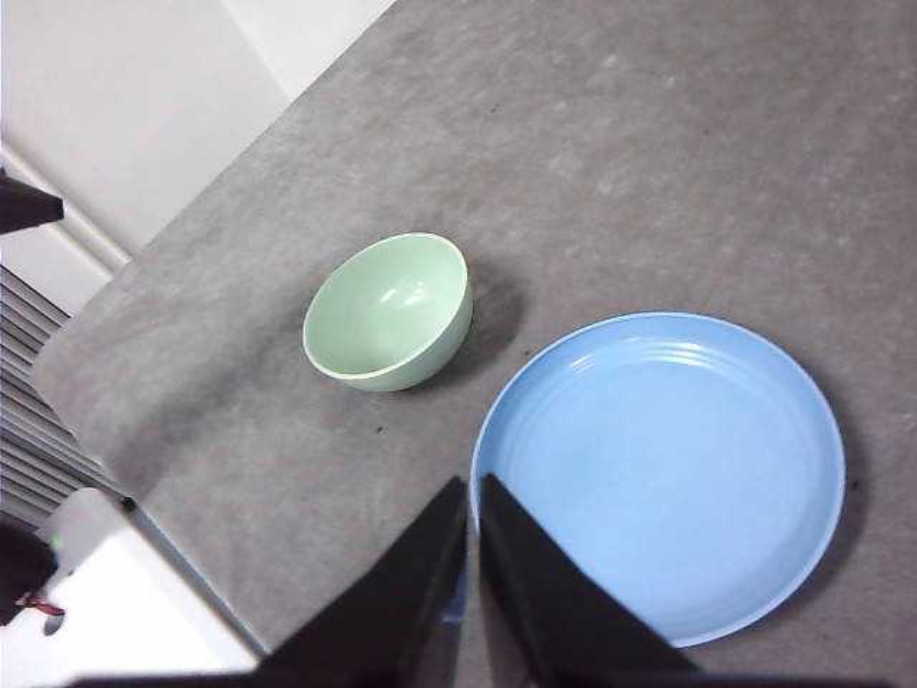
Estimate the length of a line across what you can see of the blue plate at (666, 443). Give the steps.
Physical size ≈ 19.1 cm
Edges: (522, 368), (821, 555)
Size in pixels = √((821 − 522)² + (555 − 368)²) = 353 px
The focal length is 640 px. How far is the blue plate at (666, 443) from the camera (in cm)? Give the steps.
Distance from the camera = focal length × physical size ÷ size in pixels = 640 × 19.1 ÷ 353 = 34.6 cm
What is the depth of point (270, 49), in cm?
137.1
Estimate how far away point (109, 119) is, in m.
1.284
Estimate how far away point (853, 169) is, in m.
0.446
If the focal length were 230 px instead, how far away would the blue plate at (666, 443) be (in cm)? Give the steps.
Distance from the camera = focal length × physical size ÷ size in pixels = 230 × 19.1 ÷ 353 = 12.4 cm
